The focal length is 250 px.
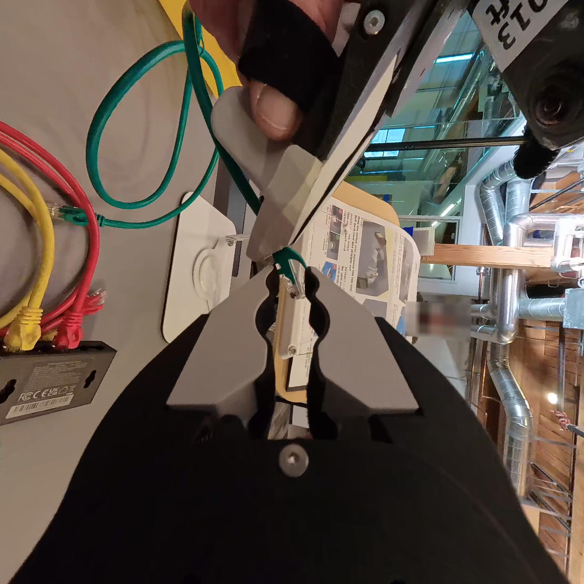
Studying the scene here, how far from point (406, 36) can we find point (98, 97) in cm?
28.2

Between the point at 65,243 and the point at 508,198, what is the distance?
398.7cm

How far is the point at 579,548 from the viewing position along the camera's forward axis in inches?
83.45

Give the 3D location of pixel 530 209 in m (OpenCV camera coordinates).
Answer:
(2.992, -1.039, 3.073)

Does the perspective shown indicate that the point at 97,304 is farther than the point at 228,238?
No

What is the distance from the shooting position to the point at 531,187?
9.255 ft

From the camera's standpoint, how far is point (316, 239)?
35.6cm

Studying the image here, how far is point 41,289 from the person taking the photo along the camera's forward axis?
17.0cm

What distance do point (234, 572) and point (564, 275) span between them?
11.491 feet

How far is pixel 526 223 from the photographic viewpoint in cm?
247.5

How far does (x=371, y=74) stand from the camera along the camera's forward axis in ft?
0.24

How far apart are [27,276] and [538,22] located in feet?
1.08

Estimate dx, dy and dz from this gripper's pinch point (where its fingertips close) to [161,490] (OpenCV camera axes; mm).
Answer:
(-25, 51, -107)

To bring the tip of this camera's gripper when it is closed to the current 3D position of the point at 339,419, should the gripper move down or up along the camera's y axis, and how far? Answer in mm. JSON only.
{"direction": "down", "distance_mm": 53}

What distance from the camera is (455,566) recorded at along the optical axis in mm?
38

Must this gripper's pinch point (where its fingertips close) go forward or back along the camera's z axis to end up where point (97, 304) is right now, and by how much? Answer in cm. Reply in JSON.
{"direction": "forward", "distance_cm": 8.4}

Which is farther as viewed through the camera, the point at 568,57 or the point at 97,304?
the point at 97,304

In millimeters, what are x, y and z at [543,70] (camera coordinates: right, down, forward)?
(103, -91, 100)

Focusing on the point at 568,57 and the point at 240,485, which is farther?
the point at 568,57

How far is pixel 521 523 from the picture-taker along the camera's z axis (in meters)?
0.04

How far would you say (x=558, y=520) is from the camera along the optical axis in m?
2.59

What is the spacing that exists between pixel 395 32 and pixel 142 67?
17.9cm

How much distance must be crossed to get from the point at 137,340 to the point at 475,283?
4.30 metres

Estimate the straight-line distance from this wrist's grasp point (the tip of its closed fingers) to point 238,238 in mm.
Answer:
307

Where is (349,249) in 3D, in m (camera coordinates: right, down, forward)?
(0.092, -0.068, 0.395)

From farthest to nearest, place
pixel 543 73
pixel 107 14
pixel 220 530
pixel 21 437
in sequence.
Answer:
pixel 107 14
pixel 21 437
pixel 543 73
pixel 220 530

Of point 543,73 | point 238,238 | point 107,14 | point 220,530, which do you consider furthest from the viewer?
point 238,238
